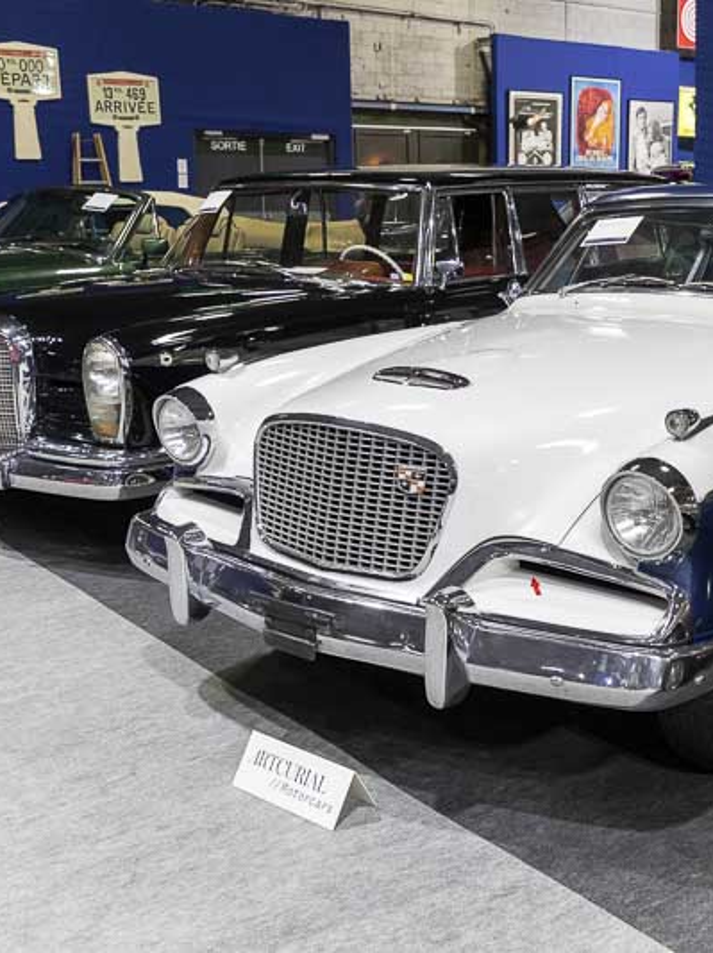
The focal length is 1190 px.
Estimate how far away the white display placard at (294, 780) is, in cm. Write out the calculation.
Opposite edges: (243, 749), (374, 805)
Real span ≈ 35.2 cm
Span in pixels = √((374 − 243)² + (805 − 749)²) = 142 px
Depth = focal length × real span / span in pixels = 1190 × 35.2 / 142 = 295.0 cm
